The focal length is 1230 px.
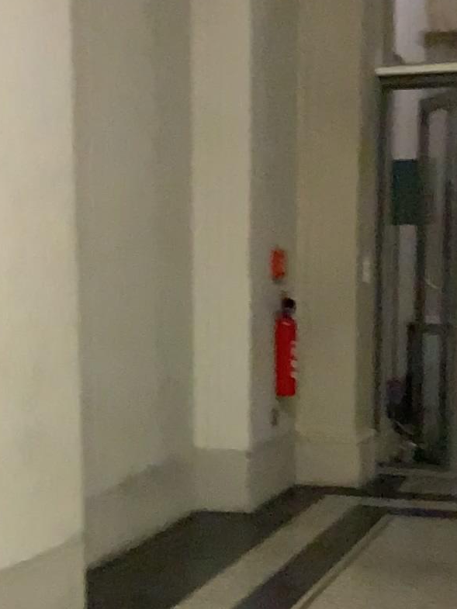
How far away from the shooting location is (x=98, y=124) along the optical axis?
4420 millimetres

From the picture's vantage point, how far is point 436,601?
166 inches

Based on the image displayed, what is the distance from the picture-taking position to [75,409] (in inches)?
159

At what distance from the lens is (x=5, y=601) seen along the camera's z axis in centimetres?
359

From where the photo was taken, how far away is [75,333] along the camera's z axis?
402 centimetres

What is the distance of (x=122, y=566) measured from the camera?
473 cm
